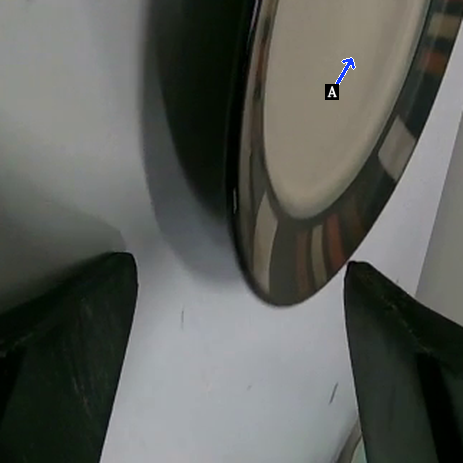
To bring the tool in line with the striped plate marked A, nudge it right.
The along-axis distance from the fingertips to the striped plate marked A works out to 10 cm.
